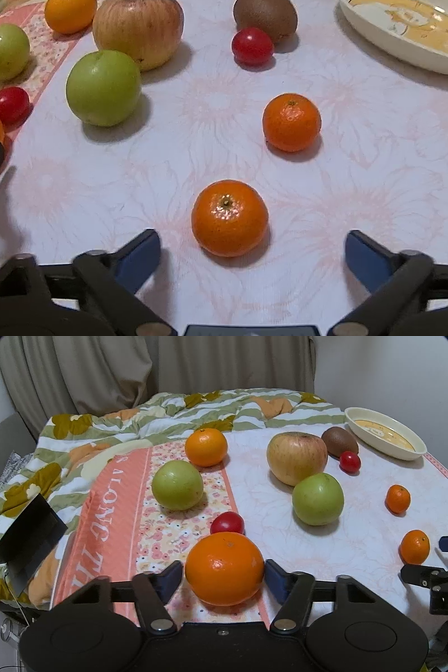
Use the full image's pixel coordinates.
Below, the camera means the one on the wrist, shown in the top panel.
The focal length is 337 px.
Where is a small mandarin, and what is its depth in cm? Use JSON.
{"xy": [231, 218], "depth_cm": 15.0}
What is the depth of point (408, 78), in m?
0.27
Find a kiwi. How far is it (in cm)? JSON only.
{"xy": [265, 13], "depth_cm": 26.3}
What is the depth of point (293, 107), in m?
0.20
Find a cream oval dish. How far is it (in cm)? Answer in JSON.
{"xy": [422, 22], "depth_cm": 32.7}
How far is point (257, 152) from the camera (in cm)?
21.0
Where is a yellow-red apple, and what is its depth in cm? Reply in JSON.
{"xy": [138, 29], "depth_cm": 21.8}
